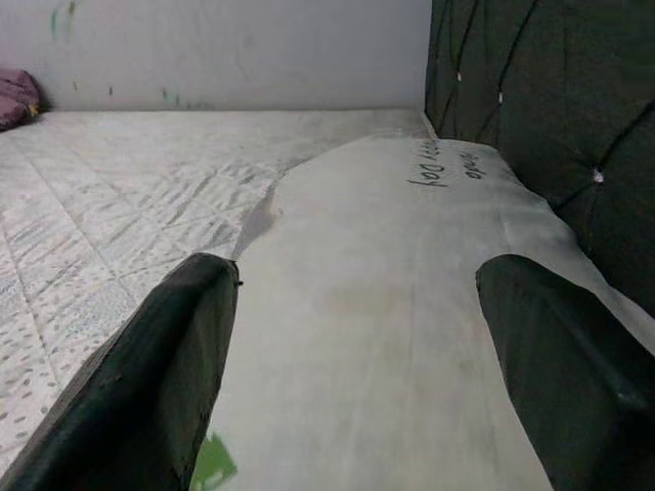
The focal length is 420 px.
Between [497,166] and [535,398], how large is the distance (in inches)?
14.64

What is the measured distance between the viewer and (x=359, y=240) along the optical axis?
290mm

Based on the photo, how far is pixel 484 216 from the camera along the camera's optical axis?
300 mm

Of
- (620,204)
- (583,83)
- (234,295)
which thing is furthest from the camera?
(583,83)

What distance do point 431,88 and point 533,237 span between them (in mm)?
908

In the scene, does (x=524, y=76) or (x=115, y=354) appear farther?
(x=524, y=76)

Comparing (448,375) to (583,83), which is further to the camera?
(583,83)

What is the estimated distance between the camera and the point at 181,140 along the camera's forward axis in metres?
1.044

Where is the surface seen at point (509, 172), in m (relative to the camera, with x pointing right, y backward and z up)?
(0.178, -0.409, 0.068)

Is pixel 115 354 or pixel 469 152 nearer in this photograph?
pixel 115 354

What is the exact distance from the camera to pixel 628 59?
0.986ft

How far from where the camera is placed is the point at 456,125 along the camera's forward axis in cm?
79.2

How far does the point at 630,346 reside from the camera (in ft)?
0.213

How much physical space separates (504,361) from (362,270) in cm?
16.5

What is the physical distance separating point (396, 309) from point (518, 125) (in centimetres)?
37.4

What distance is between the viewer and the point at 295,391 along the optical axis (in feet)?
0.650

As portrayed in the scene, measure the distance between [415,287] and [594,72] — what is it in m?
0.259

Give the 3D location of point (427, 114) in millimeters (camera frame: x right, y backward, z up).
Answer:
(274, -1138, 348)

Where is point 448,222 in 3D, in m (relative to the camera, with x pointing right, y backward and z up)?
(0.085, -0.292, 0.014)

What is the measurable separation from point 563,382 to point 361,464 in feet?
0.379

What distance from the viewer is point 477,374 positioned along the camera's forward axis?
0.602 ft

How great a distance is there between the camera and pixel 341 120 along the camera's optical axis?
1.154 metres

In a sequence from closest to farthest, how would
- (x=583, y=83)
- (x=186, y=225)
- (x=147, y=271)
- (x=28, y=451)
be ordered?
(x=28, y=451)
(x=583, y=83)
(x=147, y=271)
(x=186, y=225)
